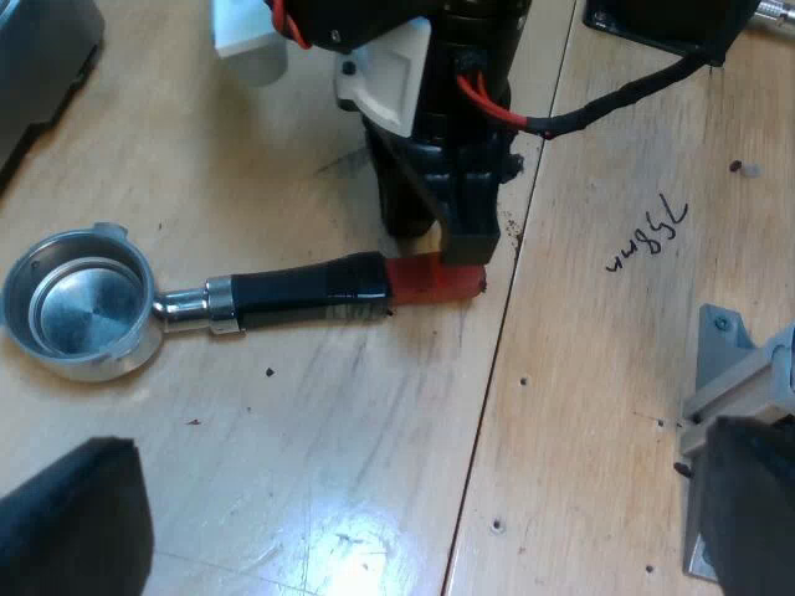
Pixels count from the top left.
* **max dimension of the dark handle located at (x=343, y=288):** 7 cm
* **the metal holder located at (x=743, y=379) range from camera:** 33 cm
